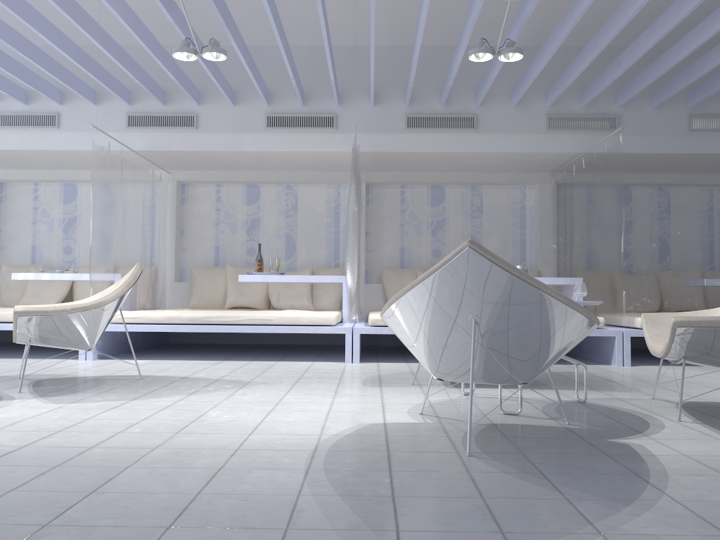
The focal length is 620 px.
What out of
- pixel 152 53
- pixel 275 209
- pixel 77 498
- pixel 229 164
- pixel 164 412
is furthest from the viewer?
pixel 275 209

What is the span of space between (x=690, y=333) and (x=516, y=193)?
15.8 feet

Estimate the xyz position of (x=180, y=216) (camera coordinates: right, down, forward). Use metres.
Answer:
(-2.14, -0.63, 7.41)

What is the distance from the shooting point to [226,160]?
670 centimetres

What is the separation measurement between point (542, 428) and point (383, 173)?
4960 mm

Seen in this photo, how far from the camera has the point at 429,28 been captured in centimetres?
587

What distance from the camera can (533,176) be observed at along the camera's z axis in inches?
283

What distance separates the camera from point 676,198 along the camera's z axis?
7.35 m

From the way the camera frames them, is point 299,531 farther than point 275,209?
No

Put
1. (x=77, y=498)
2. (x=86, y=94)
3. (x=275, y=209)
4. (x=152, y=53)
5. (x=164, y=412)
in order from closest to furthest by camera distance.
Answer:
(x=77, y=498), (x=164, y=412), (x=152, y=53), (x=86, y=94), (x=275, y=209)

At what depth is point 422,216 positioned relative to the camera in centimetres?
739

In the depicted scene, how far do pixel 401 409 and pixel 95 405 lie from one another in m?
1.51

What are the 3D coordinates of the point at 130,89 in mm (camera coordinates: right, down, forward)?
(-2318, -1821, 6297)

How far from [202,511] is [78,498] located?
369 millimetres

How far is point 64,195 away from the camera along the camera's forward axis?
747 centimetres

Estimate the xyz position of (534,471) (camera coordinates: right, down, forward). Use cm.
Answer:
(55, 63, 196)

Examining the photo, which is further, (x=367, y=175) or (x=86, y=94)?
(x=367, y=175)

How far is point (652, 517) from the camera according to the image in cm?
156

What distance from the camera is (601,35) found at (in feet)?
15.5

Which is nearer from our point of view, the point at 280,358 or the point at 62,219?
the point at 280,358

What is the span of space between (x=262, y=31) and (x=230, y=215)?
227 cm

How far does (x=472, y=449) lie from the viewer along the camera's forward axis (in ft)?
7.35

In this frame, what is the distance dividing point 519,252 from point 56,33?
519 cm
